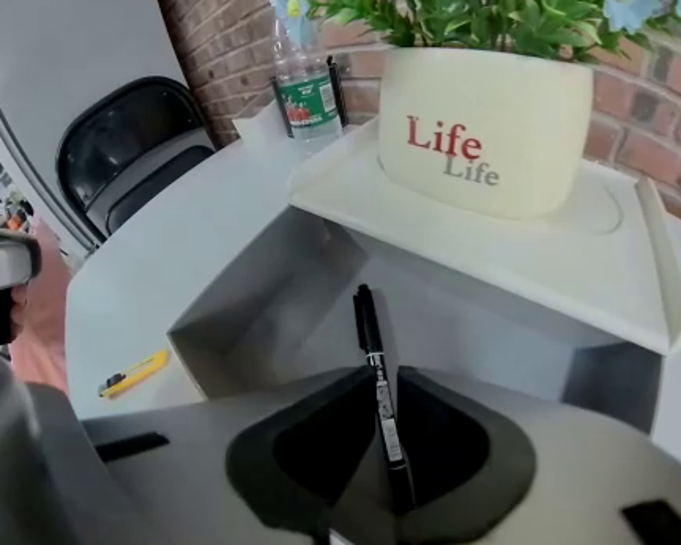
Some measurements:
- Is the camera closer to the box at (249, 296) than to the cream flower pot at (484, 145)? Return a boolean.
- false
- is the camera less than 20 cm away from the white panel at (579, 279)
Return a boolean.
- true
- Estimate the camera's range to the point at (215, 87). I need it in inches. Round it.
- That's 24 in.
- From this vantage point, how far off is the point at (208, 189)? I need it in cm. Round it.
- The depth is 38 cm.
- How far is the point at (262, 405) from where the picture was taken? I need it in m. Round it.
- Its depth is about 0.07 m.
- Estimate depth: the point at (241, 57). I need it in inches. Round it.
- Depth: 18 in.
